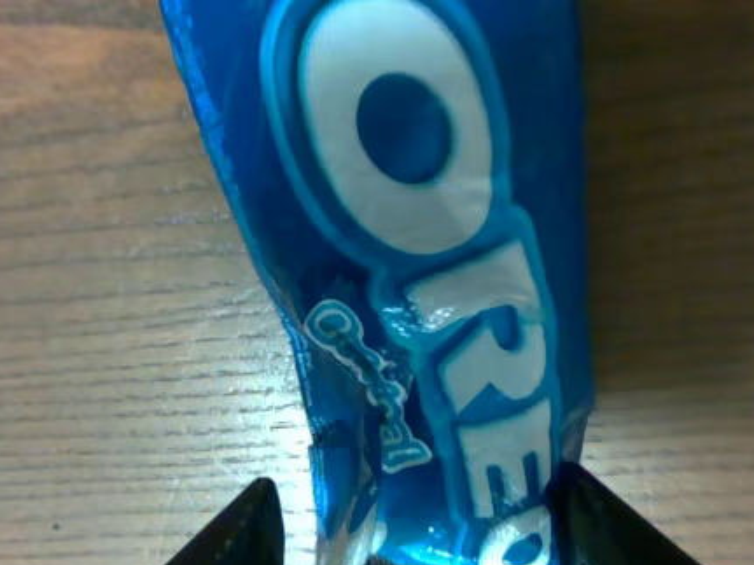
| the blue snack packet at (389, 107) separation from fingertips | 6.5 centimetres |
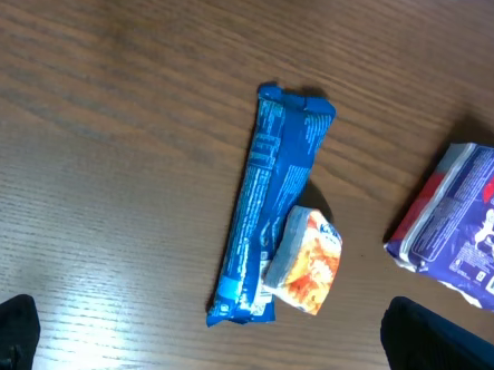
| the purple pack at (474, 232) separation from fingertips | 32.0 centimetres |
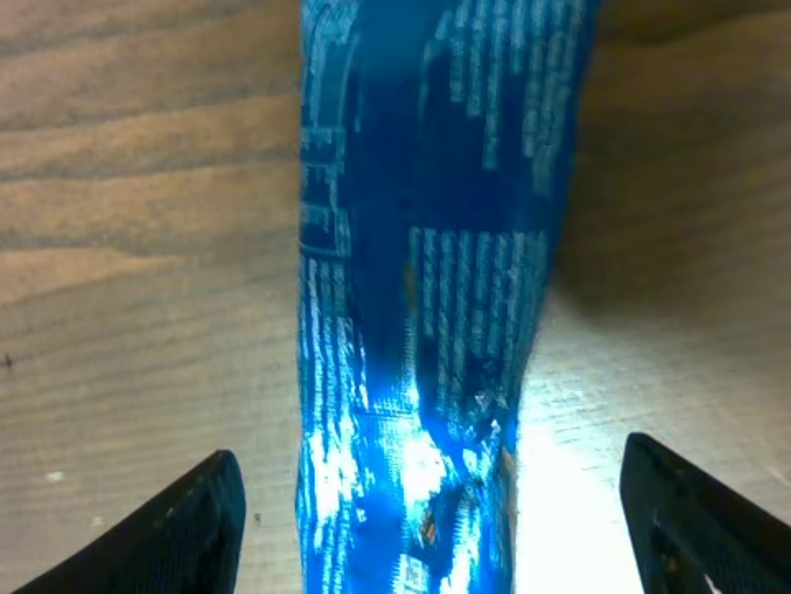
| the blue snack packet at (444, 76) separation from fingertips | 7.0 centimetres |
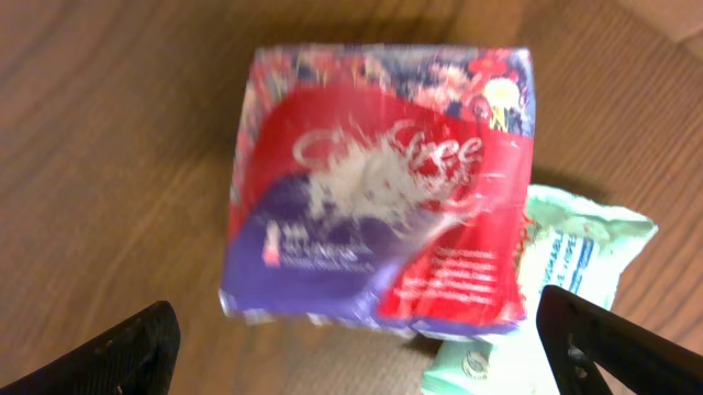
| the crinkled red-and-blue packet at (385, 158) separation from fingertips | 7.4 centimetres |
